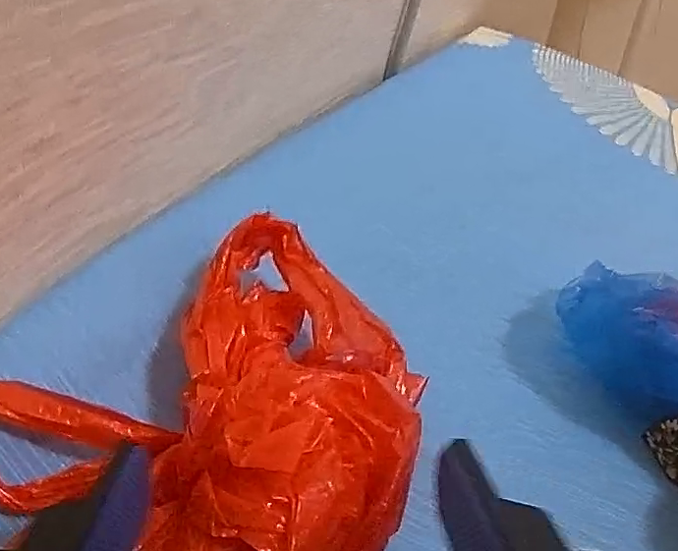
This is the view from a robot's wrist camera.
between the surface at (31, 86) and the surface at (74, 303) which is further from camera
1: the surface at (74, 303)
2: the surface at (31, 86)
1

Say the depth of the surface at (499, 137).
1: 284.7cm
2: 35.5cm
3: 142.3cm
4: 71.1cm
2

The surface at (481, 360) or the surface at (145, 318), farther from camera?
1: the surface at (481, 360)
2: the surface at (145, 318)
1

depth of the surface at (116, 358)
1: 16.9cm
2: 28.2cm
1

